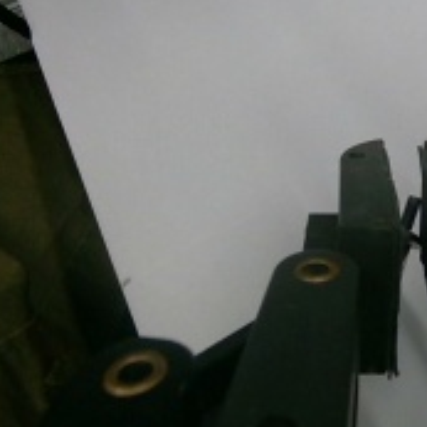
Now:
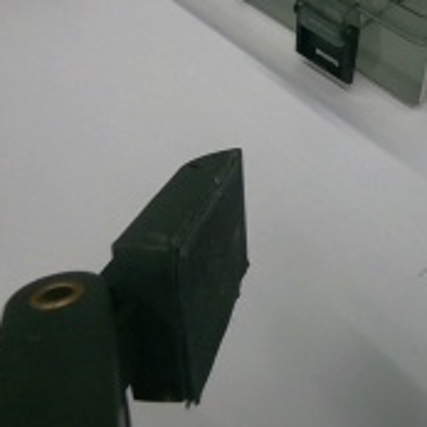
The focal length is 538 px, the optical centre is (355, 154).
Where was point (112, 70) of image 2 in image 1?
[413, 56]
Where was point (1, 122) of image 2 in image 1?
[285, 113]
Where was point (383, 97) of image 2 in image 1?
out of view
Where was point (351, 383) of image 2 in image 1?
out of view
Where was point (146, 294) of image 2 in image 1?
on the gripper
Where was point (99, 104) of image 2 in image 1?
[402, 106]
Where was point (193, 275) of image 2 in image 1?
on the gripper
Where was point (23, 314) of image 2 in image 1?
on the gripper
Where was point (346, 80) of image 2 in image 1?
out of view
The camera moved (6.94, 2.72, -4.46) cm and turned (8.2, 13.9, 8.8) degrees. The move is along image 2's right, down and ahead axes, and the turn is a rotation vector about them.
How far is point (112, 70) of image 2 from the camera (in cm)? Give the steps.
Match in image 1: (413, 56)
Lens distortion: small
Without the rotation = (413, 56) rotated by (-8.2, -13.9, -8.8) degrees = (273, 136)
Shift in x = 273 - 112 = 161 px
Pixels from centre = 273 - 355 = -82 px
Depth = (focal length * move right - pixels from centre * move ahead) / shift = (538 * 6.94 - (-82) * (-4.46)) / 161 = (3733.72 - 365.72) / 161 = 3368 / 161 = 20.9 cm
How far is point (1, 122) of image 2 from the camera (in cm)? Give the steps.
Match in image 1: (285, 113)
Lens distortion: small
Without the rotation = (285, 113) rotated by (-8.2, -13.9, -8.8) degrees = (145, 213)
Shift in x = 145 - 1 = 144 px
Pixels from centre = 145 - 355 = -210 px
Depth = (focal length * move right - pixels from centre * move ahead) / shift = (538 * 6.94 - (-210) * (-4.46)) / 144 = (3733.72 - 936.6) / 144 = 2797.12 / 144 = 19.4 cm
